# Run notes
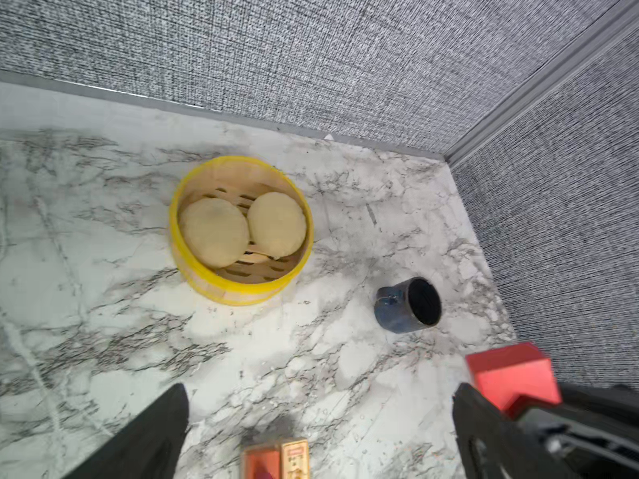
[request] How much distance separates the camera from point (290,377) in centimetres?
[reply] 32.2
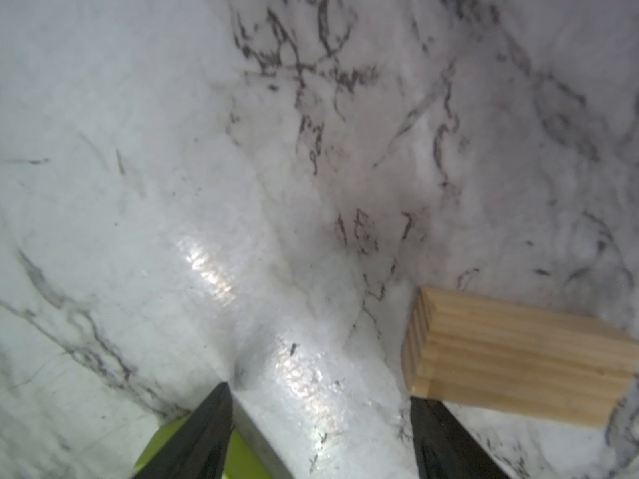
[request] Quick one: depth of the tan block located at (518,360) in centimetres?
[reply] 7.5
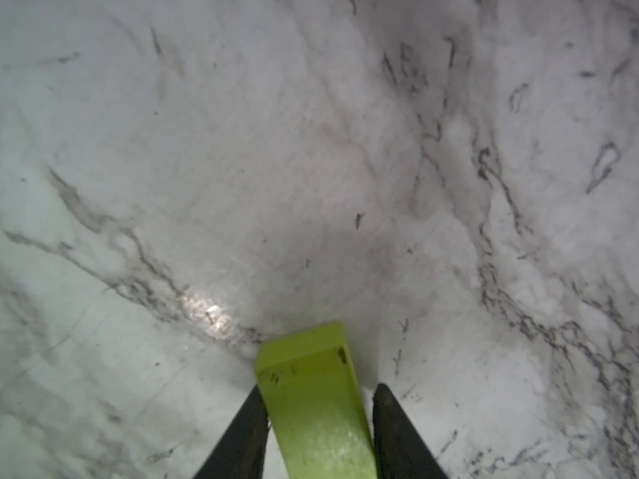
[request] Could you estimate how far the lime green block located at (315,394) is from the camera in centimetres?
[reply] 8.0
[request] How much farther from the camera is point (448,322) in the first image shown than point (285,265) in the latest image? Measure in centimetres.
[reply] 37.9
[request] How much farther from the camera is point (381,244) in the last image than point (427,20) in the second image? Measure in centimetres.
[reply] 2.4
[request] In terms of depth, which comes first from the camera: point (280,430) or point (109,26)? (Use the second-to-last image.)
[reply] point (109,26)
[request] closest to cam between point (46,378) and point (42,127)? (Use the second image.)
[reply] point (42,127)
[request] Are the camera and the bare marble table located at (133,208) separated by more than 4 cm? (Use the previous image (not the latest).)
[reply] Yes.
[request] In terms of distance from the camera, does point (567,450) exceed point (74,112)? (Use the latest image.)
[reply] Yes.
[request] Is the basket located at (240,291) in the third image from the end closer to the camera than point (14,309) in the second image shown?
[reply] No.
